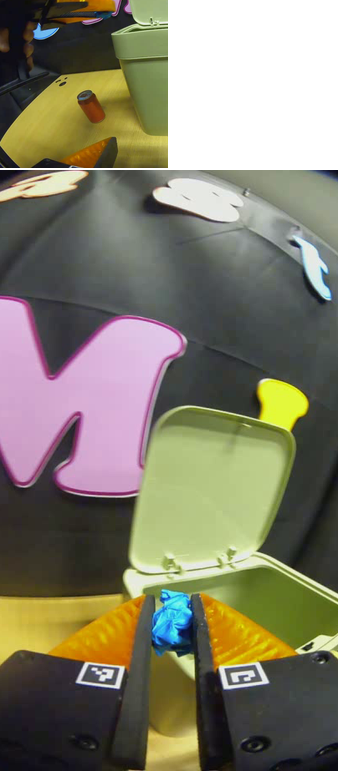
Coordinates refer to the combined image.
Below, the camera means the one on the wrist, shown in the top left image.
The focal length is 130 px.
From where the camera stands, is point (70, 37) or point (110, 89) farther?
point (70, 37)

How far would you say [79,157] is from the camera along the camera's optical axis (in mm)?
108

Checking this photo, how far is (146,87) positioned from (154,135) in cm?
18.5

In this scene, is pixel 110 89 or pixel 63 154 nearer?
pixel 63 154

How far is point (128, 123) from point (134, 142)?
0.078 meters

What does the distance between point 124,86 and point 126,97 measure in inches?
3.26

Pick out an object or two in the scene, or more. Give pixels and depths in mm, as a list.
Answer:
- pop can (91, 106): 388 mm

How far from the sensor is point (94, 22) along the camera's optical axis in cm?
52.7

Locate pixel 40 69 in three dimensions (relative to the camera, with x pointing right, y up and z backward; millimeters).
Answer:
(-361, 117, -975)

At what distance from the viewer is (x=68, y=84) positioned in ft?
2.649

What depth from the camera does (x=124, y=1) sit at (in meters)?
0.401

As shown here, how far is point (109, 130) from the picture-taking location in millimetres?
369

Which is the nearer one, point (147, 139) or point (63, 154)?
point (147, 139)

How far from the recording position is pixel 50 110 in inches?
24.71

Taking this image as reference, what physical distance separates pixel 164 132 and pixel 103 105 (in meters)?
0.274

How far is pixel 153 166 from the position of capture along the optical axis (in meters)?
0.203

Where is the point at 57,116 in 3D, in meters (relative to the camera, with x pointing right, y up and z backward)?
(-0.132, -0.156, -0.560)
